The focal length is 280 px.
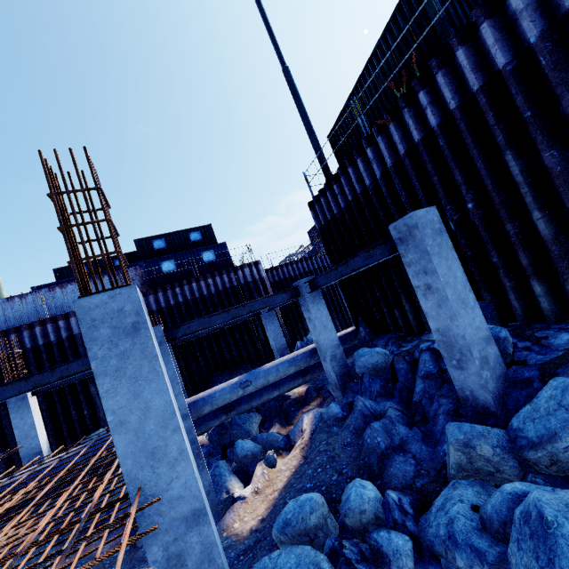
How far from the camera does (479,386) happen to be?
185 inches

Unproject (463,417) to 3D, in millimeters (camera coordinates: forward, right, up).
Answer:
(4930, 3104, -2303)

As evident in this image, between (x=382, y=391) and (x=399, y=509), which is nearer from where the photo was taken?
(x=399, y=509)

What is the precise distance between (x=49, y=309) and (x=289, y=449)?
1675 centimetres

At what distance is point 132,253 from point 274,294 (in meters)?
19.3

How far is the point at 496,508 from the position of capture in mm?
3035

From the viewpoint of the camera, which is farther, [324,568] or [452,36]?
[452,36]

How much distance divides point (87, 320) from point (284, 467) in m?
6.62

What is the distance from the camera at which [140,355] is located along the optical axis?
3031mm

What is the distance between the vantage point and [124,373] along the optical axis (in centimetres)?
294

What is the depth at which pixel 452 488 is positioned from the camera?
3826 mm

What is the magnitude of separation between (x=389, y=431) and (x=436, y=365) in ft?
6.01

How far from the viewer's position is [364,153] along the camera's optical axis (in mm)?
8781

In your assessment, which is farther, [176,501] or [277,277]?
[277,277]

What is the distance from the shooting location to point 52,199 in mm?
3186

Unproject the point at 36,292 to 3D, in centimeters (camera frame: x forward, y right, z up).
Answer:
(1694, -1474, -45)

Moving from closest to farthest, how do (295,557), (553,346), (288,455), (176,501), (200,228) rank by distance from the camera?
(176,501)
(295,557)
(553,346)
(288,455)
(200,228)

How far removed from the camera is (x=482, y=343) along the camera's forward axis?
4.78 meters

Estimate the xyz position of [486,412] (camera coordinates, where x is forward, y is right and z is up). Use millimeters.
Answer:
(4727, 3360, -2120)

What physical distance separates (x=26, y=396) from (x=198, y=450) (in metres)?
7.67

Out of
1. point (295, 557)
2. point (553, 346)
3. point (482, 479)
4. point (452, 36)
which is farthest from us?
point (452, 36)

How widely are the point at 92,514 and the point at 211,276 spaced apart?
16.2 metres

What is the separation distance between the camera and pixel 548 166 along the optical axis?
501 centimetres
